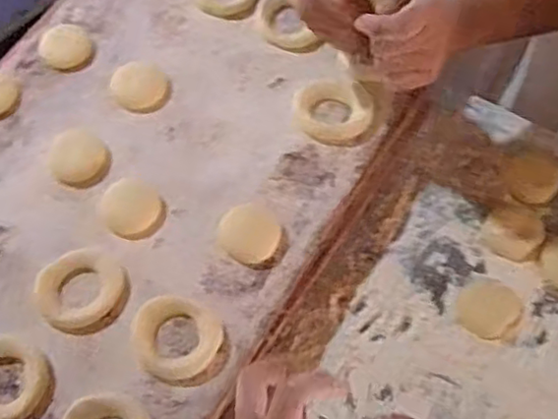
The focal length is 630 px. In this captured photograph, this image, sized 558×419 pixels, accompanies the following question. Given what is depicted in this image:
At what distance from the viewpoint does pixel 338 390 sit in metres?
0.594

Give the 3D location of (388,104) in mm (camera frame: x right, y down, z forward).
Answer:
(113, -109, 671)

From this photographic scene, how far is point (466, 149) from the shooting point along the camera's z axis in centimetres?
73.2

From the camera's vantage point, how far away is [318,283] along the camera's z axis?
652 mm

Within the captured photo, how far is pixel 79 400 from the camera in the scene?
0.520 metres

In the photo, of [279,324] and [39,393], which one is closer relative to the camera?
[39,393]

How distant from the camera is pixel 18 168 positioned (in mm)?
643

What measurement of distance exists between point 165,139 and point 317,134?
16.1cm

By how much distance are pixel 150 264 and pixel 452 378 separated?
1.019 ft

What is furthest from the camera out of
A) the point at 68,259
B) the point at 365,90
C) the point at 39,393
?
the point at 365,90

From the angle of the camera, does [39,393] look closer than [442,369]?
Yes

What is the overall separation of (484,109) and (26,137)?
51.4 centimetres

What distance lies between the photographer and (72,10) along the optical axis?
2.452 feet

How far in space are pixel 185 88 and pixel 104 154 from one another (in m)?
0.119

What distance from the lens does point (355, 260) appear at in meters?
0.666

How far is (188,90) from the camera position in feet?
2.285

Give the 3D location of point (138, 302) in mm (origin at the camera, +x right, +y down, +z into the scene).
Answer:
(-131, 87, 573)

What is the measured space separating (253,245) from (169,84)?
0.216 meters

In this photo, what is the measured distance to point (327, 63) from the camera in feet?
2.301

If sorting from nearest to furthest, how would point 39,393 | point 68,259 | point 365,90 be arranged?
point 39,393 < point 68,259 < point 365,90

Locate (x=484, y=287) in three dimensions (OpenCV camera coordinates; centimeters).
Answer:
(20.8, 8.0, 64.8)

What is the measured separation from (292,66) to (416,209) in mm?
207

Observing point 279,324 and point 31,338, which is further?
point 279,324
